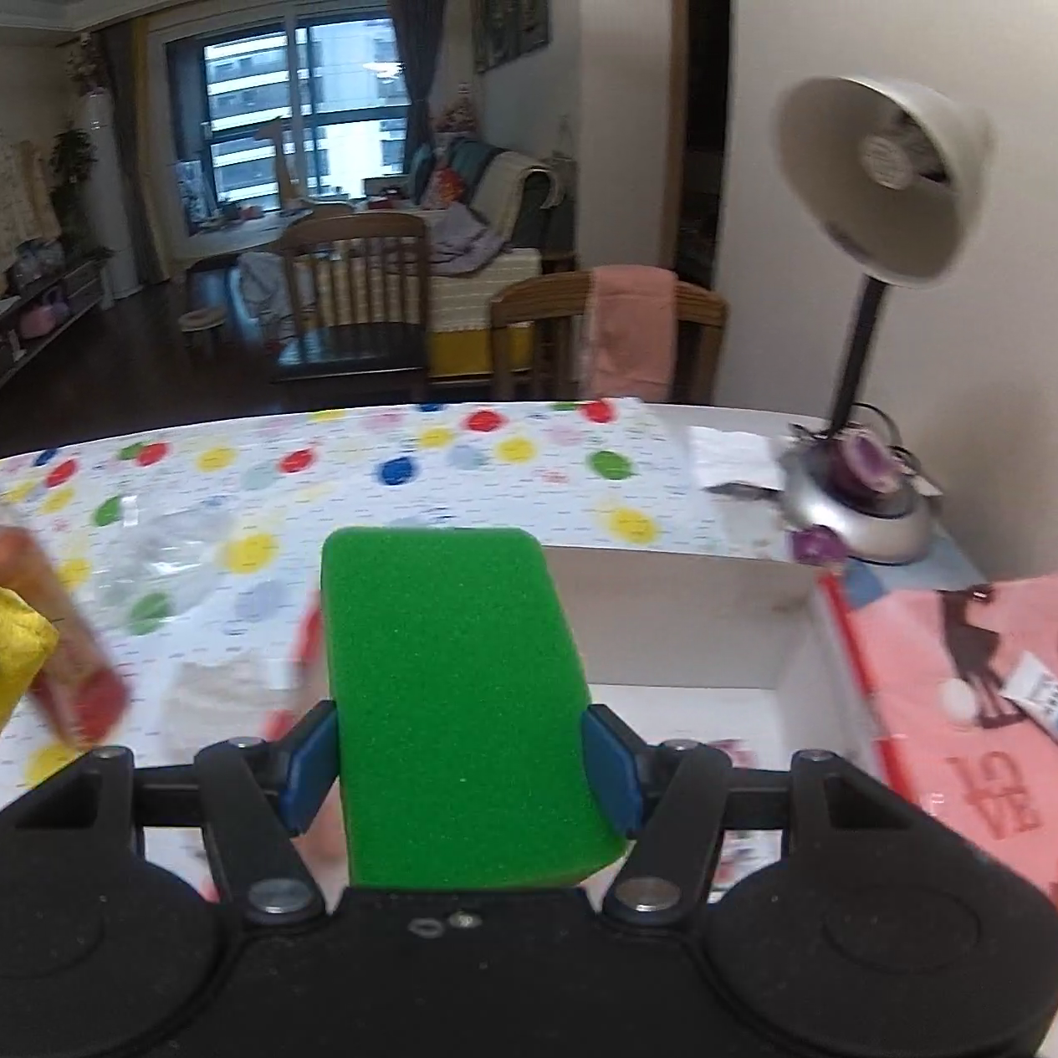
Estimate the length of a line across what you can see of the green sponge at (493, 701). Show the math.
Physical size ≈ 6.0 cm
Endpoints: (338, 718), (587, 691)
Size in the image = sqrt((587 - 338)^2 + (718 - 691)^2) = 250 px
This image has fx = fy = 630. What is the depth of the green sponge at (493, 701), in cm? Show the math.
Depth = focal length * physical size / size in the image = 630 * 6.0 / 250 = 15.1 cm
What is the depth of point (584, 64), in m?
1.474
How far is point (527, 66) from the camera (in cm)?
205.9
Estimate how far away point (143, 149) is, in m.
3.422
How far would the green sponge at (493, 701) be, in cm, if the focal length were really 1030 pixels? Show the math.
Depth = focal length * physical size / size in the image = 1030 * 6.0 / 250 = 24.7 cm
